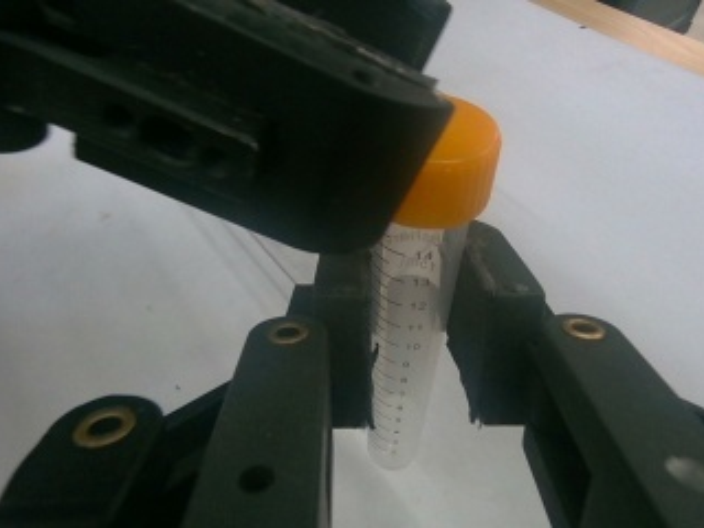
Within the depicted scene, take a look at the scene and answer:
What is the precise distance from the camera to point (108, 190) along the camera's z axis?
26.8cm

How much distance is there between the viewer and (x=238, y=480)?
49 mm

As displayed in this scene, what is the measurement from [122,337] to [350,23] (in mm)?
167

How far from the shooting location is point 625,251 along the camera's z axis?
231 mm

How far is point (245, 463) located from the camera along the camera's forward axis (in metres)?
0.051

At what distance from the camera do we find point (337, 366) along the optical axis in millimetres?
76

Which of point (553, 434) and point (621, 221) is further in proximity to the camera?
point (621, 221)

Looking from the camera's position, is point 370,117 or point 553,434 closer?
point 370,117

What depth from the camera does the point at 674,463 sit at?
0.153 feet

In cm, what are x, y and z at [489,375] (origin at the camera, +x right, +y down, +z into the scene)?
(2.3, 1.9, 7.9)

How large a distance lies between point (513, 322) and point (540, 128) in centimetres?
25.8

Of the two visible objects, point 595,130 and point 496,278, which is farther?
point 595,130

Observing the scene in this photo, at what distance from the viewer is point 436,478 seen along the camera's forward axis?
0.167 meters

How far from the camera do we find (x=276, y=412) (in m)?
0.057

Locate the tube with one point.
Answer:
(405, 353)

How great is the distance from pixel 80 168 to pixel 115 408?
264mm

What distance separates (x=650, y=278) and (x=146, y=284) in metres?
0.237

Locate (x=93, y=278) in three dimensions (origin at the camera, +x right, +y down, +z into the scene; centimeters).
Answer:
(-12.1, 0.7, 22.9)
